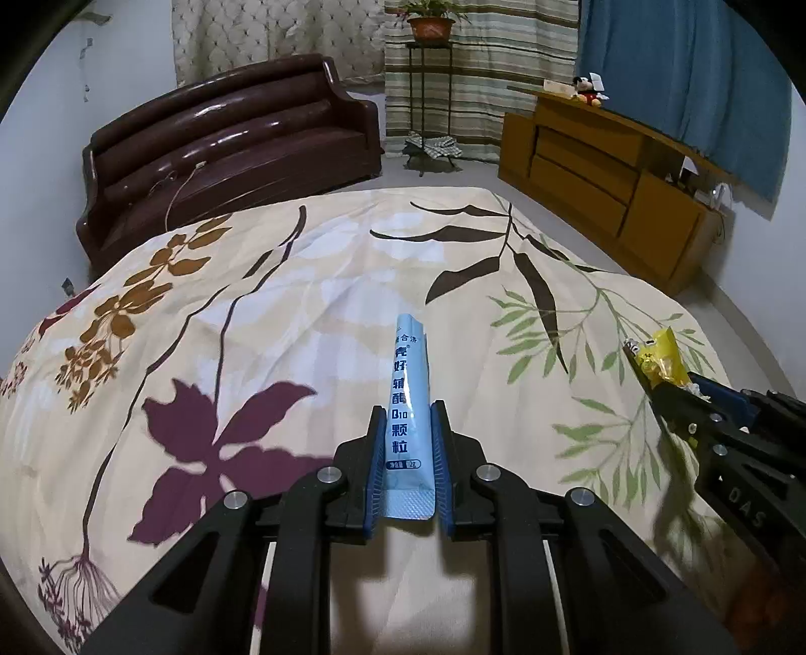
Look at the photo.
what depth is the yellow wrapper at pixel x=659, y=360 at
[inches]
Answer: Its depth is about 5.2 inches.
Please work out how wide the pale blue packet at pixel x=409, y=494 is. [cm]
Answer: Probably around 1.6 centimeters.
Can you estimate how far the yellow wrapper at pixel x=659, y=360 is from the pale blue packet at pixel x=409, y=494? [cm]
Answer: It's about 15.2 centimeters.
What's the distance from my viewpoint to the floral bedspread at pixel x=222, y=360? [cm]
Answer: Depth: 15.3 centimeters.
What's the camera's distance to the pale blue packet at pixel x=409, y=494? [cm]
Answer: Maybe 9.4 centimeters.
